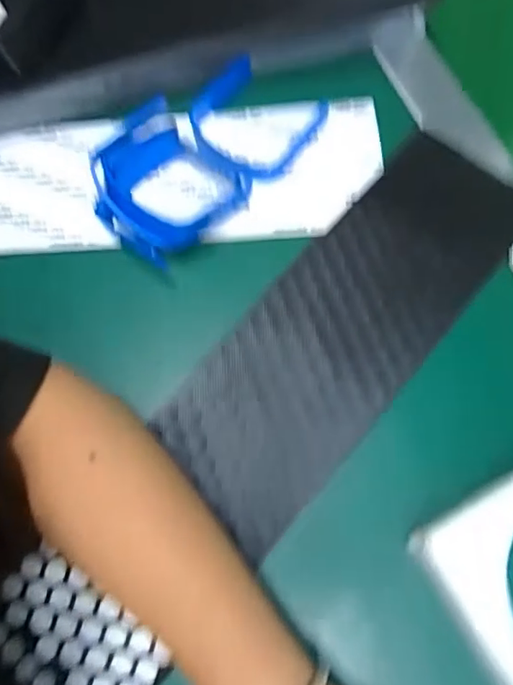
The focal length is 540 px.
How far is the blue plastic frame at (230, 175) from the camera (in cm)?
35.9
